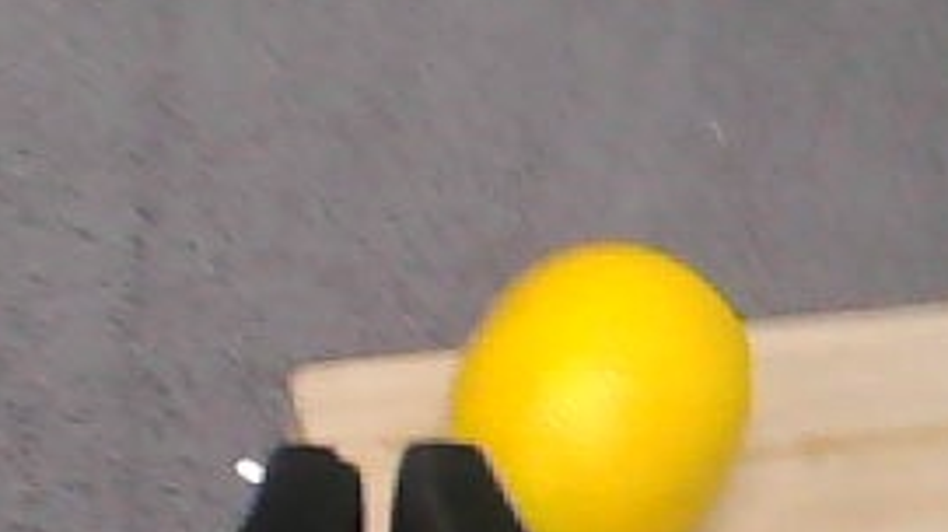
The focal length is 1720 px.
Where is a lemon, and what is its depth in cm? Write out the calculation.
Position in the image: (603, 390)
Edge pixels: (527, 274), (700, 521)
Size in pixels = √((700 - 527)² + (521 - 274)²) = 302 px
Actual size ≈ 6.7 cm
Distance = focal length · actual size / size in pixels = 1720 · 6.7 / 302 = 38.2 cm
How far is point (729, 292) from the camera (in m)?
0.55
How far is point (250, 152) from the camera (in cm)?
57.3
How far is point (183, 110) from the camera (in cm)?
58.9
